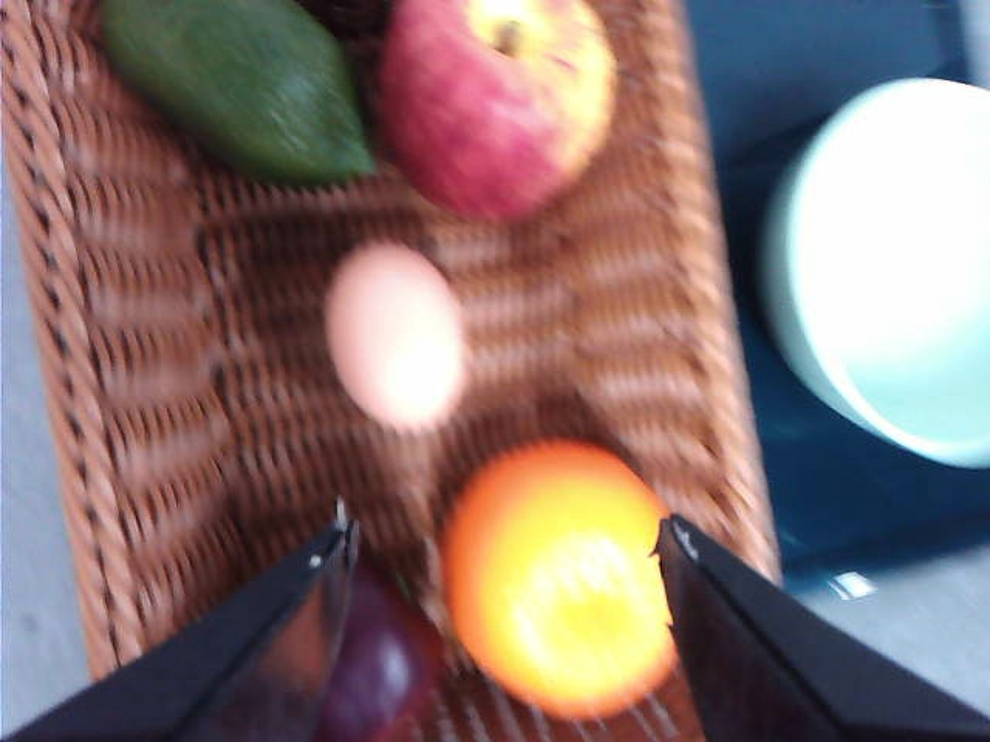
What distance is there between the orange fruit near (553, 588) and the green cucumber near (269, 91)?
6.4 inches
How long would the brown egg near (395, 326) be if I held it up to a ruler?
2.3 inches
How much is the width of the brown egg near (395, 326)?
1.6 inches
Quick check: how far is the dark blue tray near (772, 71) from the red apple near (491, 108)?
6.8 inches
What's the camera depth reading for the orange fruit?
8.0 inches
